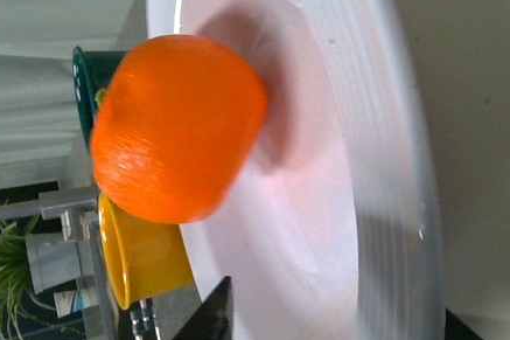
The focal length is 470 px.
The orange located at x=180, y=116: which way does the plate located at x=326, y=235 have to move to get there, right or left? left
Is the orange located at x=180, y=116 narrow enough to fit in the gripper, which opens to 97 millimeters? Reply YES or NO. YES
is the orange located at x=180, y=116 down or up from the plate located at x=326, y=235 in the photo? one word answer up
